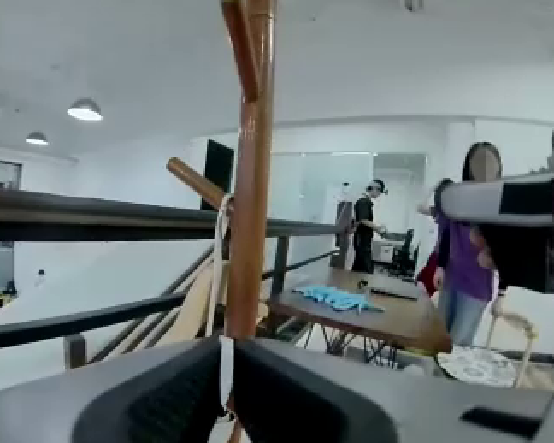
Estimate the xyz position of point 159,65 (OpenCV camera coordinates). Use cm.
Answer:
(-174.1, -245.9, 336.5)

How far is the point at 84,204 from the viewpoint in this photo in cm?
35.6

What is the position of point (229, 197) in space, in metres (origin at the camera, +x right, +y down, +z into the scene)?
(-0.045, -0.023, 0.244)

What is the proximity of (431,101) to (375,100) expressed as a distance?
22.23 inches

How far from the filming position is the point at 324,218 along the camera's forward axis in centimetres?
470.6

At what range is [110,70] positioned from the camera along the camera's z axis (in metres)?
3.235

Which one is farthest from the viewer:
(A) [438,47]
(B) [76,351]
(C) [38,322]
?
(A) [438,47]

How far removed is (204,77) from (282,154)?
2.140 metres

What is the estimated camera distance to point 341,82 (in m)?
2.696

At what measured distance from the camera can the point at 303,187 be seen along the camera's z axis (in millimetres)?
4853

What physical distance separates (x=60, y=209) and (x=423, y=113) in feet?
9.592

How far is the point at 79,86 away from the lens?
3.396 m

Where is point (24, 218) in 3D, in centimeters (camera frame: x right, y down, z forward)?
(-35.8, -0.2, 26.4)

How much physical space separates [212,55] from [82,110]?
2.056 metres

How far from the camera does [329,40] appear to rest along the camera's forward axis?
272.4 centimetres

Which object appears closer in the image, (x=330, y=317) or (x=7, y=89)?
(x=330, y=317)

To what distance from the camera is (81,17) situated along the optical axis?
213.7cm

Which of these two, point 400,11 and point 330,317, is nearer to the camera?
point 330,317

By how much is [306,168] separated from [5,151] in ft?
23.137

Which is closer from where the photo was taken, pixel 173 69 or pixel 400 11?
pixel 400 11

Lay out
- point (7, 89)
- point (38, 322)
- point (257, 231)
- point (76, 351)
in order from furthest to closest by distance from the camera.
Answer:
point (7, 89), point (76, 351), point (38, 322), point (257, 231)

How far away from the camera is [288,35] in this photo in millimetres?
2915

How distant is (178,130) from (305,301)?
11.819 ft
